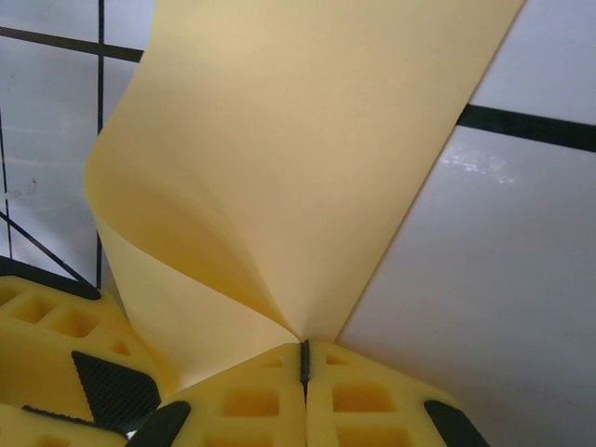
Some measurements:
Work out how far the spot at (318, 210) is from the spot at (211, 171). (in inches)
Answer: 1.4
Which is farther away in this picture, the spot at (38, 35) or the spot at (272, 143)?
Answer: spot at (38, 35)
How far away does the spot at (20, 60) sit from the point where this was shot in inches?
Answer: 6.5
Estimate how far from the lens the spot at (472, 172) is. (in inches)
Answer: 2.7
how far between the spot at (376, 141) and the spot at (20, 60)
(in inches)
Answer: 7.0
